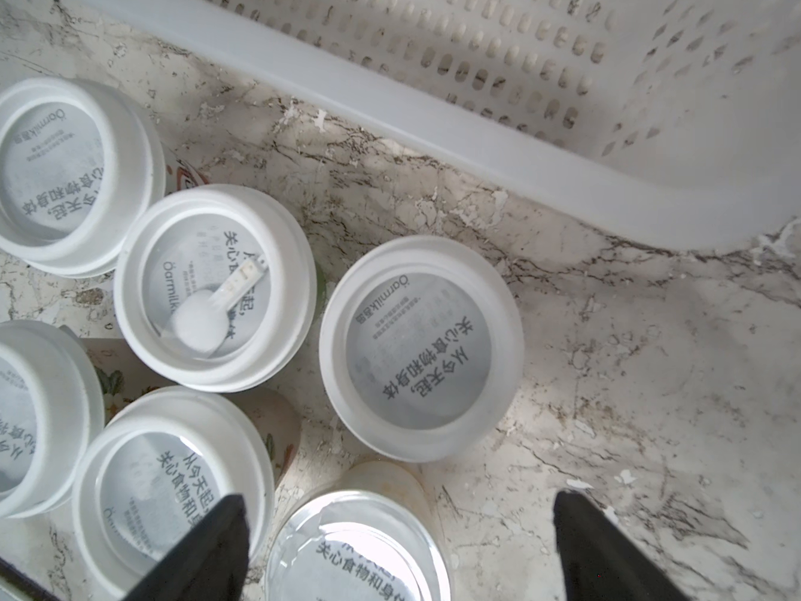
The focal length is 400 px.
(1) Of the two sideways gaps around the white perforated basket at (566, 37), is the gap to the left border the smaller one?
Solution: no
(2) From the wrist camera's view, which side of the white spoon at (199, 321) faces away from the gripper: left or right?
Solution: left
